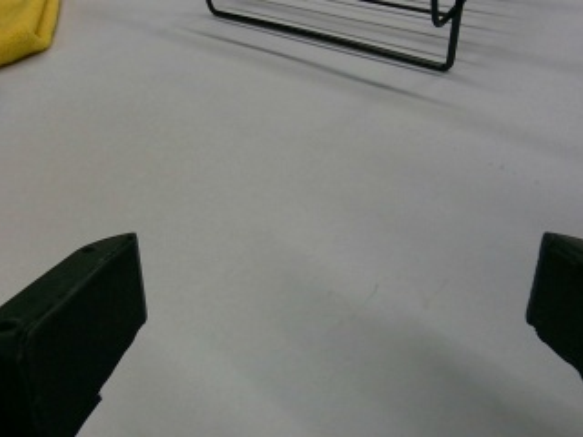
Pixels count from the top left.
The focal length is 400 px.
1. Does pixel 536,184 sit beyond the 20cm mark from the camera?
no
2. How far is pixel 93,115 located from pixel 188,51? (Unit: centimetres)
about 8.2cm
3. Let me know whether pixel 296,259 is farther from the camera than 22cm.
no
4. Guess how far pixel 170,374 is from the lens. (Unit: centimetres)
about 14.2cm
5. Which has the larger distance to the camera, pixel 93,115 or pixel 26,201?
pixel 93,115
